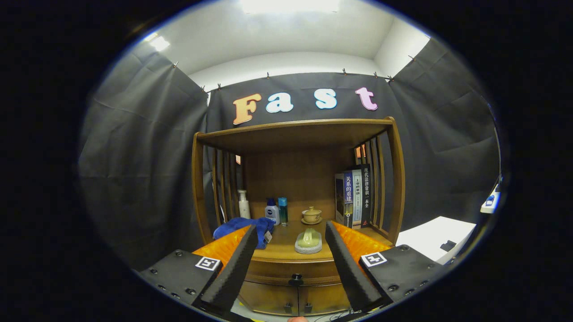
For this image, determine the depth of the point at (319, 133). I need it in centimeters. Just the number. 41.0
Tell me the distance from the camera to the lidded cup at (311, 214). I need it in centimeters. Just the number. 57.3
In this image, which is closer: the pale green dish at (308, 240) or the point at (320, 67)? pale green dish at (308, 240)
